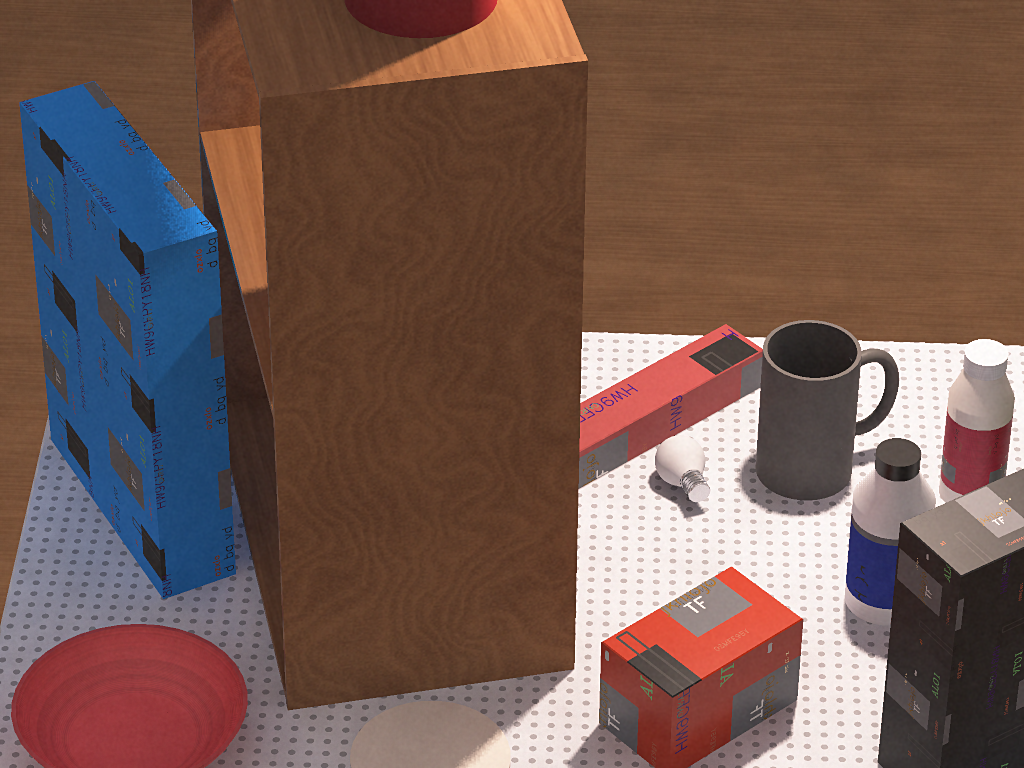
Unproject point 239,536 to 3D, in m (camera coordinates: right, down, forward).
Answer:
(-0.190, 0.106, 2.551)

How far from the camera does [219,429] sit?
2435mm

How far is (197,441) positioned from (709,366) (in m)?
0.42

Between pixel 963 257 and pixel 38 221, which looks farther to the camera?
pixel 963 257

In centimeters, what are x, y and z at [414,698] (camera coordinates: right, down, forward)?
(-6.5, 20.9, 242.3)

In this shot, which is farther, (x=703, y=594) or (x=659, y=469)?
(x=659, y=469)

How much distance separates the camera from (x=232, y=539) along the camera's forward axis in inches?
98.34

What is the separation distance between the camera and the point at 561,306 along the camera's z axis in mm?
2253

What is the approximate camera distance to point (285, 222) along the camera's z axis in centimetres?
216.9

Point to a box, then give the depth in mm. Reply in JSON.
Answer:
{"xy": [131, 336], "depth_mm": 2382}

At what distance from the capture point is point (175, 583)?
249.5 centimetres

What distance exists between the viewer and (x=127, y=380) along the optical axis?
7.936 feet

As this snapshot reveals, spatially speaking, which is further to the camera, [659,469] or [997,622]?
[659,469]

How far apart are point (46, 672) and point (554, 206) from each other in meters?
0.49

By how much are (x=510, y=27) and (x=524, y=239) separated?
132 mm

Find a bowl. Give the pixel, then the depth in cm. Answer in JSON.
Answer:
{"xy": [130, 700], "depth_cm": 241.4}

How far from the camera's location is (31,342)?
373.4 centimetres

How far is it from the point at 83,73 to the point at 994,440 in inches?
71.91

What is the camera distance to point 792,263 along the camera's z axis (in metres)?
3.85
